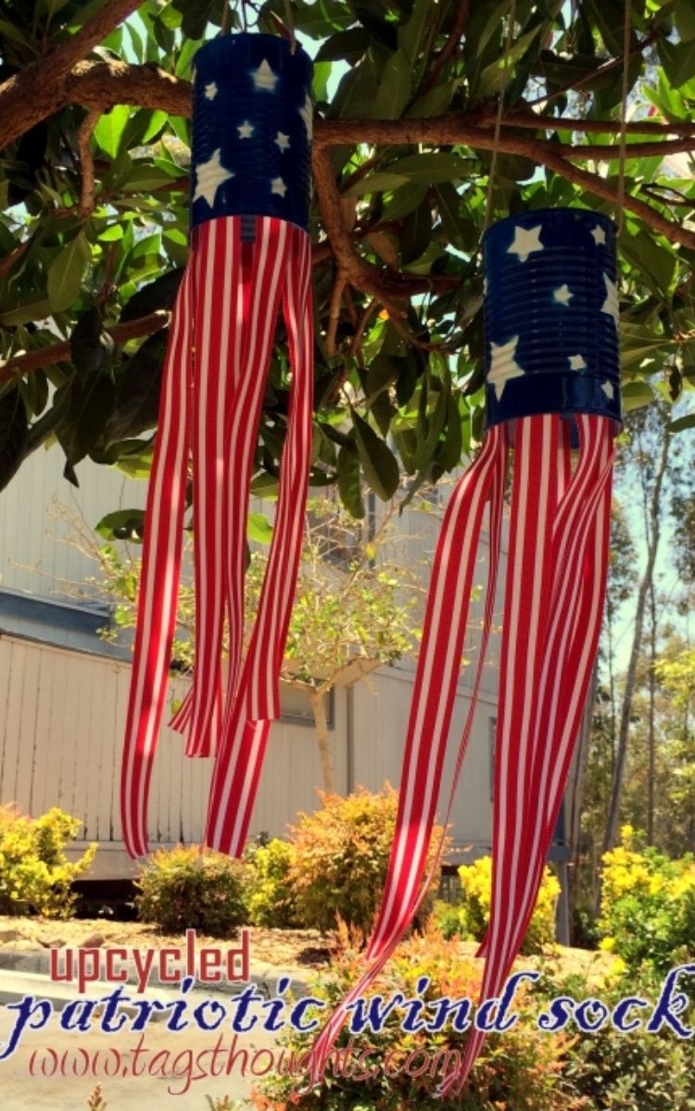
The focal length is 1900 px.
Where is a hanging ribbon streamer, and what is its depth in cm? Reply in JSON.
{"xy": [538, 589], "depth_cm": 99.8}
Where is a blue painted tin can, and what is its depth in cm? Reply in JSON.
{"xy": [551, 316], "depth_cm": 100.8}
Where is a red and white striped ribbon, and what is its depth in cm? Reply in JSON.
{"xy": [555, 715], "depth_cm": 98.6}
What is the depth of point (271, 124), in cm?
101.7
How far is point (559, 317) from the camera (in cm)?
100.8
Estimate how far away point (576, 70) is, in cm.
121.6
